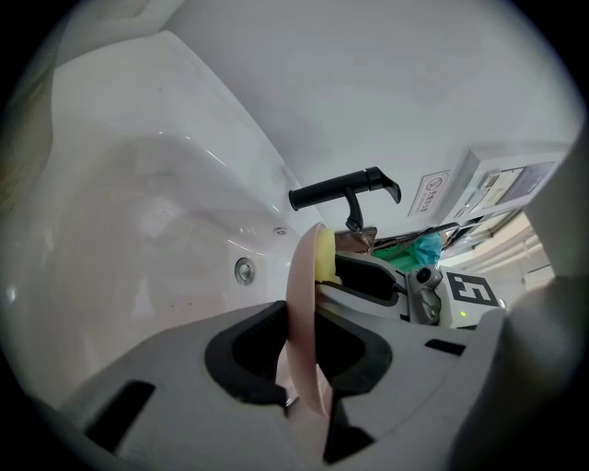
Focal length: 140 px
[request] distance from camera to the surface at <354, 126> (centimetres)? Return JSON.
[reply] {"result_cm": 22.6}
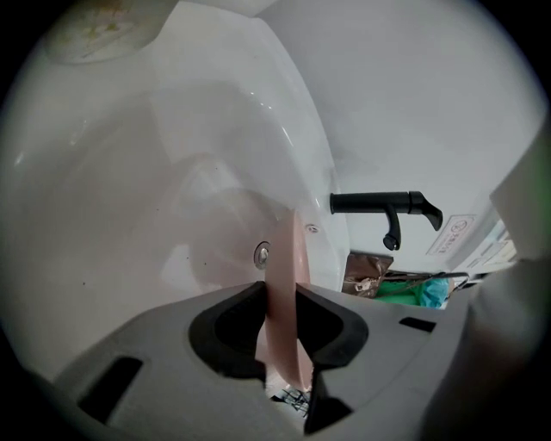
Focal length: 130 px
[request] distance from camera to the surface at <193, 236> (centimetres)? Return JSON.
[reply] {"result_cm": 15.7}
